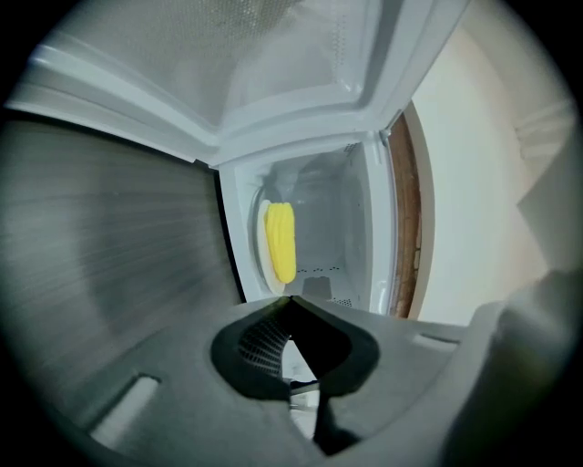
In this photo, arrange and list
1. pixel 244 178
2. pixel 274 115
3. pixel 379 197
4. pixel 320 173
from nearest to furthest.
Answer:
pixel 274 115, pixel 379 197, pixel 244 178, pixel 320 173

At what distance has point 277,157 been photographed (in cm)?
17.5

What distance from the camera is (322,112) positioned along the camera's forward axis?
10.4 centimetres

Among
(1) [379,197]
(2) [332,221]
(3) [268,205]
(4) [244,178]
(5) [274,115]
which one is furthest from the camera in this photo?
(2) [332,221]

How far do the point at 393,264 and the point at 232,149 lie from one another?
0.846 feet

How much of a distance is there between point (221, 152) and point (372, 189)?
0.623ft

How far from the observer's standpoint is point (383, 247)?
0.537ft

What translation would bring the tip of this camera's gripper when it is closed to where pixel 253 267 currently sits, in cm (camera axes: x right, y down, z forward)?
(-6.6, 0.0, 9.1)

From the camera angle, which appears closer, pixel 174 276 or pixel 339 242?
pixel 174 276

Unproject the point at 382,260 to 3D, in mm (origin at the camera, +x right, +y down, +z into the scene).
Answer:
(123, 38, 167)

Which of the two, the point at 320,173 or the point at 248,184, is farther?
the point at 320,173

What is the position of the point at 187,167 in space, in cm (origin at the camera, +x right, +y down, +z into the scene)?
(-12.8, -8.0, 13.5)

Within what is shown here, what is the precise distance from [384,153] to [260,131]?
0.149 meters

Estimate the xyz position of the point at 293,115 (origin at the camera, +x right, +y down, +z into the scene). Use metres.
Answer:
(0.001, -0.111, 0.107)

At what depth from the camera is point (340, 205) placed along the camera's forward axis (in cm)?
39.3

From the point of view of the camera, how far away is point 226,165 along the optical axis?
0.170 metres

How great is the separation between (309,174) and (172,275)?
1.202ft

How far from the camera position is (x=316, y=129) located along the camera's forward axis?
127mm

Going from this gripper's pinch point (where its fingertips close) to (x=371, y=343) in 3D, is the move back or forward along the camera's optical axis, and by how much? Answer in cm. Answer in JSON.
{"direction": "back", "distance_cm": 6.7}

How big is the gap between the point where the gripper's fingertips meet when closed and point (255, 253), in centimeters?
11.5

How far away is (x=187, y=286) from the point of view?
0.407ft

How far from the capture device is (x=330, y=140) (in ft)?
0.484

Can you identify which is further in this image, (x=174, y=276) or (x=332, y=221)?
(x=332, y=221)

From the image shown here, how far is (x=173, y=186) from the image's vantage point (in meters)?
0.118

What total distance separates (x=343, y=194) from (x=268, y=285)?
0.929 ft

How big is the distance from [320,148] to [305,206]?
25.7 cm

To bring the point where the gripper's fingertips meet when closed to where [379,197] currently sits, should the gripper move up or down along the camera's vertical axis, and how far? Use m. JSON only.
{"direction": "up", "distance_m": 0.098}
